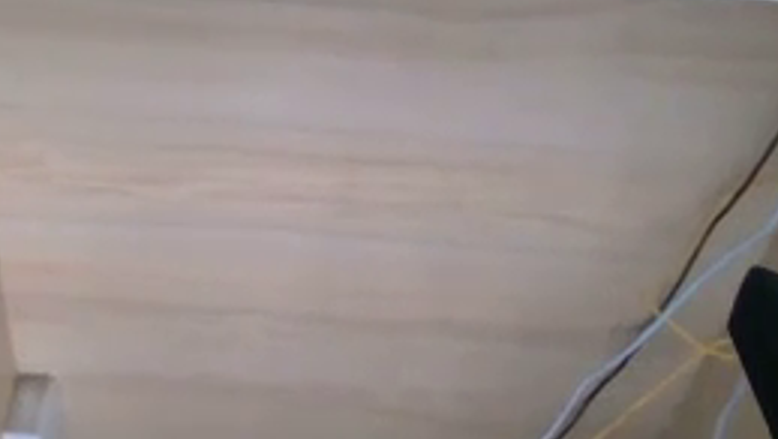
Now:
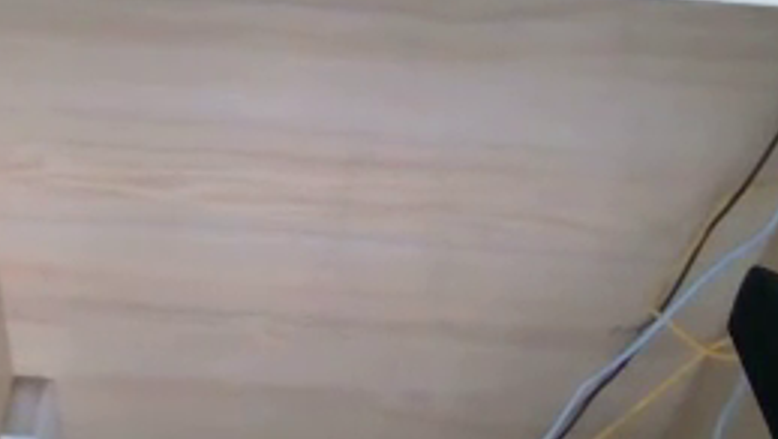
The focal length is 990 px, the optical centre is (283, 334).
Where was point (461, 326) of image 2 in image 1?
[462, 324]
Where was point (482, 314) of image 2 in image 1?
[483, 312]
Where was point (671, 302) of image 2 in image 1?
[671, 301]
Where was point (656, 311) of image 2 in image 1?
[656, 310]
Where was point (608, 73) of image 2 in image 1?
[609, 72]
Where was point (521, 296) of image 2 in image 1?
[522, 294]
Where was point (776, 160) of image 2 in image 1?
[777, 159]
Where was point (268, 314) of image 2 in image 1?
[270, 312]
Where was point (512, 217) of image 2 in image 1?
[513, 216]
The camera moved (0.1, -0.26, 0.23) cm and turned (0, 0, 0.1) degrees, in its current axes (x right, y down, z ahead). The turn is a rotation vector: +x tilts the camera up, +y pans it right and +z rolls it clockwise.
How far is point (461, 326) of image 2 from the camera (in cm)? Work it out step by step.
Match in image 1: (462, 324)
Lens distortion: small
With the camera's turn undone = (462, 324) rotated by (0, 0, -0.1) degrees = (462, 324)
Parallax in y = 324 - 326 = -2 px, too small to triangulate
Estimated depth: about 98.0 cm
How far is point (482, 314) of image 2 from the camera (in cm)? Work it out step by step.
Match in image 1: (483, 312)
Lens distortion: small
With the camera's turn undone = (483, 312) rotated by (0, 0, -0.1) degrees = (483, 312)
Parallax in y = 312 - 314 = -2 px, too small to triangulate
Estimated depth: about 96.9 cm
